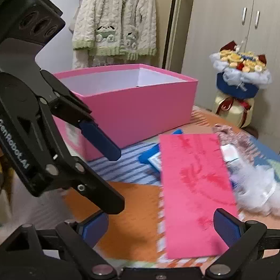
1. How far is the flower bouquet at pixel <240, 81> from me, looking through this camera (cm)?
around 69.8 centimeters
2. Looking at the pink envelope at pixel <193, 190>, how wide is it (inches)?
around 3.5 inches
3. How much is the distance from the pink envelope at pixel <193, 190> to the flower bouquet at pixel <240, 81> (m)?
around 0.654 meters
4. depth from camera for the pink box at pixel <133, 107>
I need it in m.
around 0.318 meters
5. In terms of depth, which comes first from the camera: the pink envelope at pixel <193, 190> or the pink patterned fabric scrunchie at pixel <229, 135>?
the pink envelope
